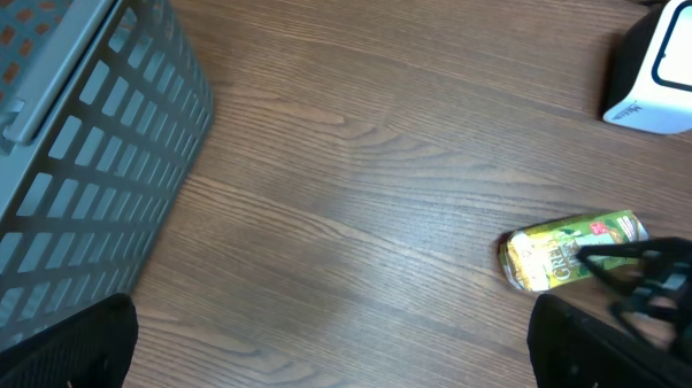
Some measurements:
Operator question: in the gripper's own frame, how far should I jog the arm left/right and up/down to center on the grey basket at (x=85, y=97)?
Left 5.6 in, then up 0.9 in.
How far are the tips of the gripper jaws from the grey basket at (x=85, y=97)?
About 8.1 in.
